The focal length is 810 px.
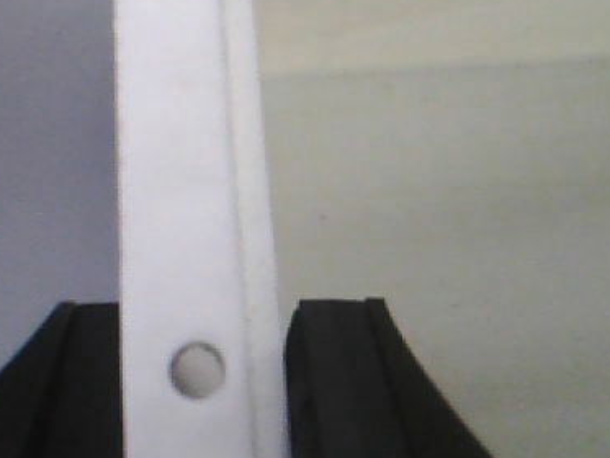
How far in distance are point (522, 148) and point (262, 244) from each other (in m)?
0.26

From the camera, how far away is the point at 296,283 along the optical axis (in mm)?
316

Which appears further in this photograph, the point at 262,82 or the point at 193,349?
the point at 262,82

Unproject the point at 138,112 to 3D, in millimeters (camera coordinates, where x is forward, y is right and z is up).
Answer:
(104, -22, 15)

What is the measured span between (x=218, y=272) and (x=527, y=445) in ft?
0.81

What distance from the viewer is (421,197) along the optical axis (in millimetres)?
330

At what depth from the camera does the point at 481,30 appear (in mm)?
322

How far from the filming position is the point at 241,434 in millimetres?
93

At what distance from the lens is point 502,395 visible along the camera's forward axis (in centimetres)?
31.6

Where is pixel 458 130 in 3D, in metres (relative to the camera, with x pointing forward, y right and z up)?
(0.341, 0.063, 0.041)

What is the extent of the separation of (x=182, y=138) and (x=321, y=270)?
21.6 centimetres

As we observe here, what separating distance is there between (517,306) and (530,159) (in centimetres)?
6.2

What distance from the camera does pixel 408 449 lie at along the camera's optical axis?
87 mm

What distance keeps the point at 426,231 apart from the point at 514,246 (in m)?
0.04

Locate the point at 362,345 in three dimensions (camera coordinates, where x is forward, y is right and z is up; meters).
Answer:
(0.102, 0.007, -0.014)

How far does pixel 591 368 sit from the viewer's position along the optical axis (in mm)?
325

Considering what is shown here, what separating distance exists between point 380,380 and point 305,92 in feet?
0.82

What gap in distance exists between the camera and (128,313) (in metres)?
0.09

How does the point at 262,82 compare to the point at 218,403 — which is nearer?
the point at 218,403

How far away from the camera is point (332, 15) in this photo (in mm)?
296

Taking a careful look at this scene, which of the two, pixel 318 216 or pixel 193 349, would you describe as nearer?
pixel 193 349
